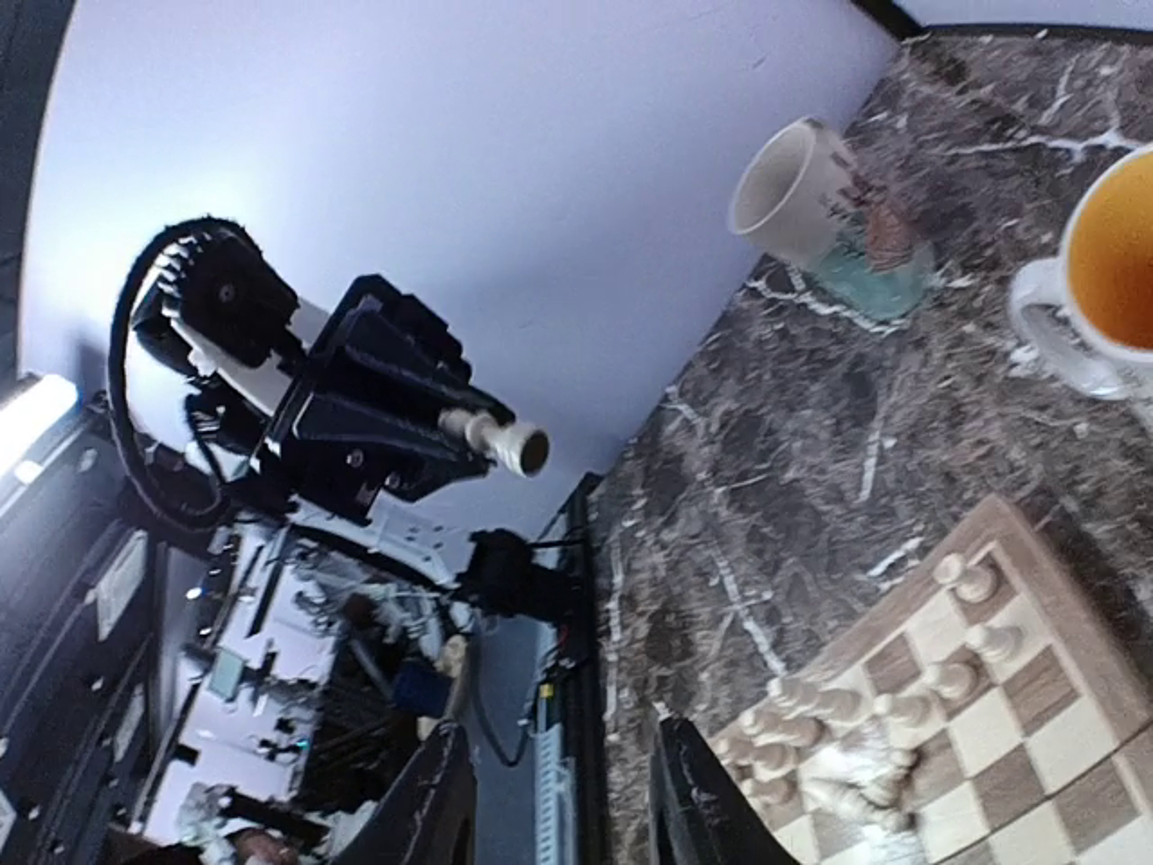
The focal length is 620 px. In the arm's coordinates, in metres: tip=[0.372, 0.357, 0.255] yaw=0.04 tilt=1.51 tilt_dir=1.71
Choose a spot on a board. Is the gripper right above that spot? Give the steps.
Board: at (1034, 770)
Spot straight below the gripper: (1075, 813)
Offset right in the picture ≈ 0.000 m
Offset up in the picture ≈ 0.021 m
Picture right, in the arm's axes = (cos(yaw), sin(yaw)) = (cos(0.04), sin(0.04)) = (0.999, 0.040)
Picture up, in the arm's axes = (-sin(yaw), cos(yaw)) = (-0.040, 0.999)
Move = offset right · picture right + offset up · picture up = 0.000 · (0.999, 0.040) + 0.021 · (-0.040, 0.999) = (-0.001, 0.021) m
New position = tip + move = (0.372, 0.357) + (-0.001, 0.021) = (0.371, 0.378) m
Length of the move = √((-0.001)² + 0.021²) = 0.021 m
Lined up (within 0.02 m)? 0.021 ≥ 0.02, so no
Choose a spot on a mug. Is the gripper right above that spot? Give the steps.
Mug: at (806, 206)
Spot straight below the gripper: (1075, 813)
Offset right in the picture ≈ 0.102 m (measured parallel to the ground, though from here the point appears left of the landing spot)
Offset up in the picture ≈ 0.315 m
Picture right, in the arm's axes = (cos(yaw), sin(yaw)) = (cos(0.04), sin(0.04)) = (0.999, 0.040)
Picture up, in the arm's axes = (-sin(yaw), cos(yaw)) = (-0.040, 0.999)
Move = offset right · picture right + offset up · picture up = 0.102 · (0.999, 0.040) + 0.315 · (-0.040, 0.999) = (0.089, 0.319) m
New position = tip + move = (0.372, 0.357) + (0.089, 0.319) = (0.461, 0.676) m
Length of the move = √(0.089² + 0.319²) = 0.331 m
Lined up (within 0.02 m)? 0.331 ≥ 0.02, so no
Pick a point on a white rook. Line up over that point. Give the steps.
White rook: at (975, 584)
Spot straight below the gripper: (1075, 813)
Offset right in the picture ≈ 0.019 m (measured parallel to the ground, though from here the point appears left of the landing spot)
Offset up in the picture ≈ 0.108 m
Picture right, in the arm's axes = (cos(yaw), sin(yaw)) = (cos(0.04), sin(0.04)) = (0.999, 0.040)
Picture up, in the arm's axes = (-sin(yaw), cos(yaw)) = (-0.040, 0.999)
Move = offset right · picture right + offset up · picture up = 0.019 · (0.999, 0.040) + 0.108 · (-0.040, 0.999) = (0.015, 0.109) m
New position = tip + move = (0.372, 0.357) + (0.015, 0.109) = (0.387, 0.466) m
Length of the move = √(0.015² + 0.109²) = 0.110 m
Lined up already (within 0.02 m)? 0.110 ≥ 0.02, so no
